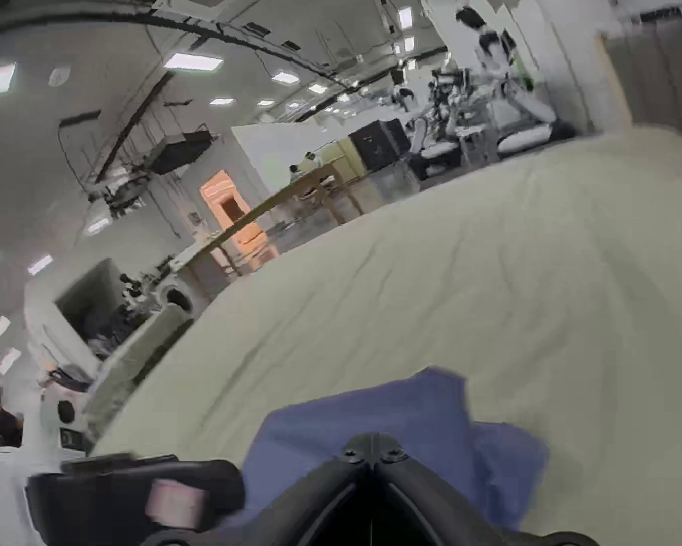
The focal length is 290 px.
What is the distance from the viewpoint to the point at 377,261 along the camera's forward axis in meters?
0.58

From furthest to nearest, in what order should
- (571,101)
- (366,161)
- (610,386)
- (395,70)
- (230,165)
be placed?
(366,161), (230,165), (395,70), (571,101), (610,386)

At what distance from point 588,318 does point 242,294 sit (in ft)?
3.50

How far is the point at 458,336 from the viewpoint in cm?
27.0

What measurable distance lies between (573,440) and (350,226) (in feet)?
3.24

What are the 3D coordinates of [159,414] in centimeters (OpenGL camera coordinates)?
(-45.0, -31.8, -55.1)

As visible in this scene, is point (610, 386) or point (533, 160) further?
point (533, 160)

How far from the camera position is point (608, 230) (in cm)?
26.5

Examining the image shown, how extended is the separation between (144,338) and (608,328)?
2.27 m

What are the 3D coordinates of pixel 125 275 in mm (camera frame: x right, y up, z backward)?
(-4655, 120, -5145)

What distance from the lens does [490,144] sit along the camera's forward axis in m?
2.72

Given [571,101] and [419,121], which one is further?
[419,121]

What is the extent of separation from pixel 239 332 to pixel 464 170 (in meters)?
3.21

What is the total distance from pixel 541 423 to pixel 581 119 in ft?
11.75

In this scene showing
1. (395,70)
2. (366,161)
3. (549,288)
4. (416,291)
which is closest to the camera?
(549,288)

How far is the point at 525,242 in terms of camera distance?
35.2cm

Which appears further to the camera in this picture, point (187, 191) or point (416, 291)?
point (187, 191)

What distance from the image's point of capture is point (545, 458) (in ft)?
0.39

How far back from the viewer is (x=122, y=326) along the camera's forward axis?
5.59 meters

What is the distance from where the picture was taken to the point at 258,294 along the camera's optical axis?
36.20 inches

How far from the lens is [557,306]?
0.23 meters

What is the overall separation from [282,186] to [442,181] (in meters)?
5.13

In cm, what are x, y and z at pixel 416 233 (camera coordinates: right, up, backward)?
(16.4, 8.9, -61.3)
